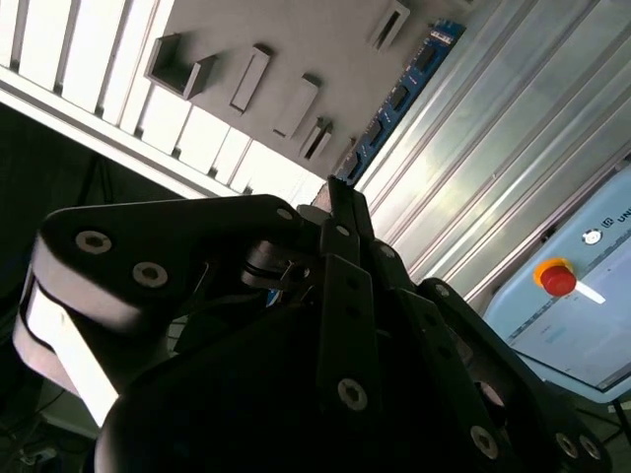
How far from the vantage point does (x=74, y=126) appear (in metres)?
0.38

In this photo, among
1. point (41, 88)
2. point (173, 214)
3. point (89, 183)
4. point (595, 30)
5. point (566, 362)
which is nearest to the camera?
point (173, 214)

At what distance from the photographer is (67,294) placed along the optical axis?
0.07 m

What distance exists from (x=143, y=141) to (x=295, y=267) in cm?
33.7

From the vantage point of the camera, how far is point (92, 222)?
77 mm

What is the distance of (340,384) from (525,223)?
1.298 feet

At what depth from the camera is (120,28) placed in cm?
33.1

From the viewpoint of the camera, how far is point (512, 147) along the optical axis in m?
0.36

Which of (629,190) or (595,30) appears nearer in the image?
(595,30)

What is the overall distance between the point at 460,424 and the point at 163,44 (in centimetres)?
32.8

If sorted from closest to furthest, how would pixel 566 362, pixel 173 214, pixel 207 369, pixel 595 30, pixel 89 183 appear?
pixel 207 369
pixel 173 214
pixel 595 30
pixel 566 362
pixel 89 183

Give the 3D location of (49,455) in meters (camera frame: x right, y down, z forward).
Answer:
(-1.506, 1.263, 2.199)

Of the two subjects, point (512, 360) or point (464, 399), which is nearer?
point (464, 399)

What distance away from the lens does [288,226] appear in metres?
0.11

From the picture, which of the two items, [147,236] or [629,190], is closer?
[147,236]

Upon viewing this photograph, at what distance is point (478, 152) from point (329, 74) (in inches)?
6.15

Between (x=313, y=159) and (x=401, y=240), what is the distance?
140 millimetres

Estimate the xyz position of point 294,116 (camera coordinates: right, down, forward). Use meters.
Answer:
(-0.018, -0.104, 0.345)

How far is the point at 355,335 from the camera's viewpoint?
7.8 cm

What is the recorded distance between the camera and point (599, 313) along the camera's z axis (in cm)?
41.6

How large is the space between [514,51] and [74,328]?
36.6 centimetres

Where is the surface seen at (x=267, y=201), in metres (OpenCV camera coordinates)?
(-0.014, -0.009, 0.114)

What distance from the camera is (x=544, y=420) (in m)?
0.09
